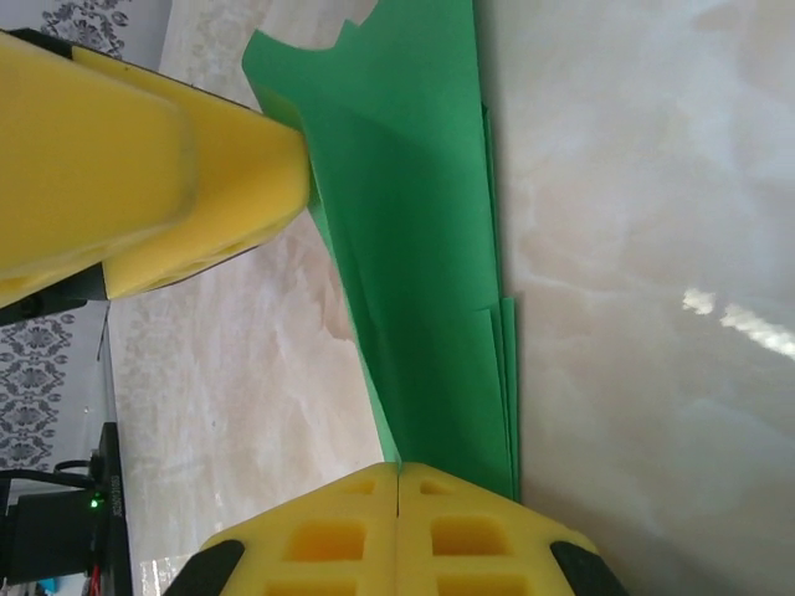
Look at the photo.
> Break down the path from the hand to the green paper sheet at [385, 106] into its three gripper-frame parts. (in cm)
0.3 left, 6.4 up and 5.9 forward
